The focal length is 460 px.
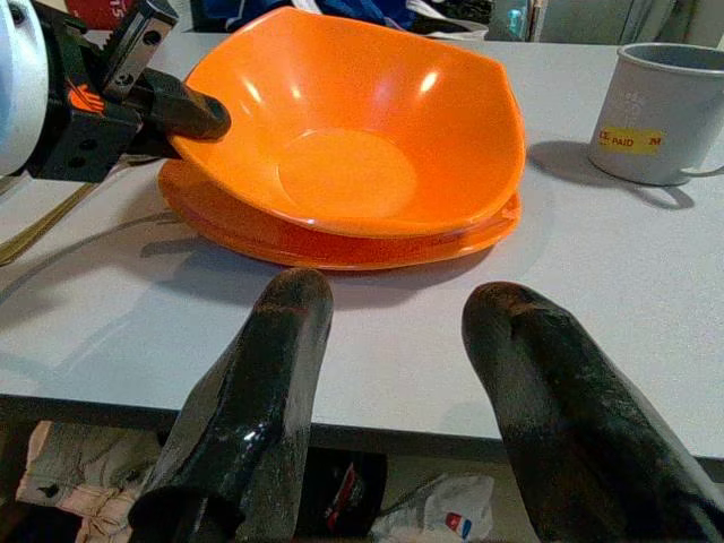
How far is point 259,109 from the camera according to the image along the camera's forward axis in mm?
287

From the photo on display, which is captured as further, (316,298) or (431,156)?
(431,156)

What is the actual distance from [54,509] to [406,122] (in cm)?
65.7

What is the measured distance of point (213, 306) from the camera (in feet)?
0.694

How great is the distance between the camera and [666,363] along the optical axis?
189mm

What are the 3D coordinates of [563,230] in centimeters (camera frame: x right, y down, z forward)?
(11.8, -2.1, 27.0)

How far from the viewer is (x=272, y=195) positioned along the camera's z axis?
242mm

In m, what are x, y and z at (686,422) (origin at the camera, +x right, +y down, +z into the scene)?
(0.117, 0.057, 0.166)

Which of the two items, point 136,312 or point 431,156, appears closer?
point 136,312

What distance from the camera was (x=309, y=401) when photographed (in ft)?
0.268

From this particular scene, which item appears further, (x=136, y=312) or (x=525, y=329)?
(x=136, y=312)

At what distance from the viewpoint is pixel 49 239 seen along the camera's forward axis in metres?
0.256

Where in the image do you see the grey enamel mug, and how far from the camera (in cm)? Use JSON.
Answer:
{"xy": [662, 113], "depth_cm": 29.0}

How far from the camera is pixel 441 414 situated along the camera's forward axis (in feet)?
0.545

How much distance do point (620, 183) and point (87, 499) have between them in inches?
26.63

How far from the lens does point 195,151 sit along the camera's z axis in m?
0.214

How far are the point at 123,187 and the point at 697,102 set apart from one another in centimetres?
36.7

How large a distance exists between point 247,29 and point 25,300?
19.4 cm

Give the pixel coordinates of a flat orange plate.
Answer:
(341, 242)
